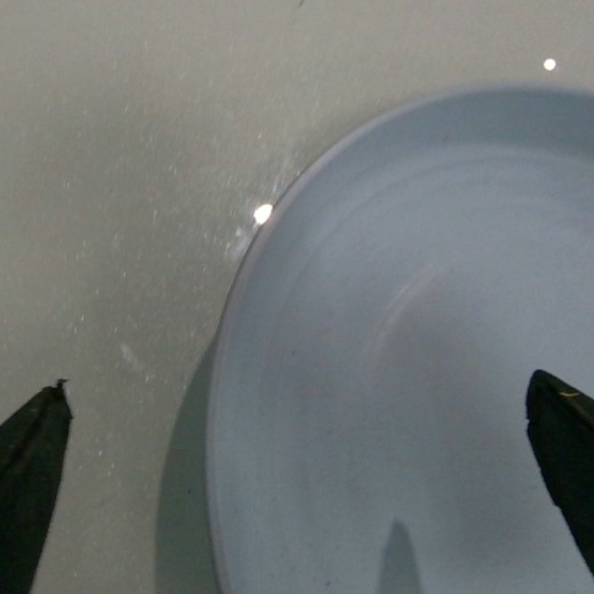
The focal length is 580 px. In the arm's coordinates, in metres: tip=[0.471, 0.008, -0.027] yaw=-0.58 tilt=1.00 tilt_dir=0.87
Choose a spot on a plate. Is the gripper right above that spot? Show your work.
Plate: at (460, 335)
Spot straight below the gripper: (228, 423)
Error right in the image ≈ 0.067 m
Error up in the image ≈ 0.028 m
Image right, in the arm's axes = (cos(yaw), sin(yaw)) = (cos(-0.58), sin(-0.58)) = (0.836, -0.548)
Image up, in the arm's axes = (-sin(yaw), cos(yaw)) = (0.548, 0.836)
Move = error right × image right + error up × image up = 0.067 × (0.836, -0.548) + 0.028 × (0.548, 0.836) = (0.071, -0.013) m
New position = tip + move = (0.471, 0.008) + (0.071, -0.013) = (0.542, -0.005) m
Distance to move = √(0.071² + (-0.013)²) = 0.072 m
Lined up (within 0.02 m)? 0.072 ≥ 0.02, so no
